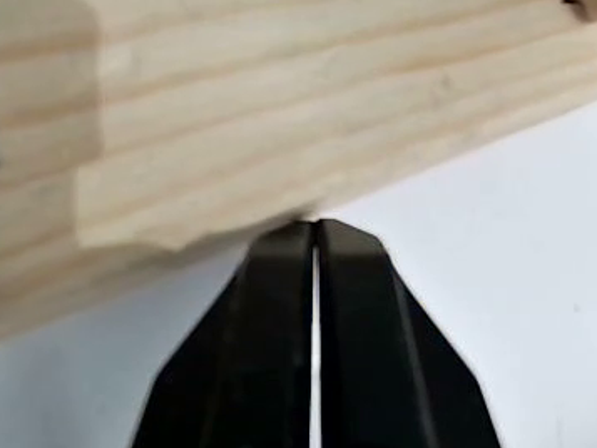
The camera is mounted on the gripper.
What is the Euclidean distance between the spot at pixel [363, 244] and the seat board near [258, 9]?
~1.9 in
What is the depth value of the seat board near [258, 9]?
~3.6 in
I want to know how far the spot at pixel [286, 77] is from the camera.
~3.8 in
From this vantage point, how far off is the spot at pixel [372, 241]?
~3.2 in
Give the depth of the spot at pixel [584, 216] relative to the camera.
~4.9 in
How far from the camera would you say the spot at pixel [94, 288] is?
~3.2 in
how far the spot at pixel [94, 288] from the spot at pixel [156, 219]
~0.6 in
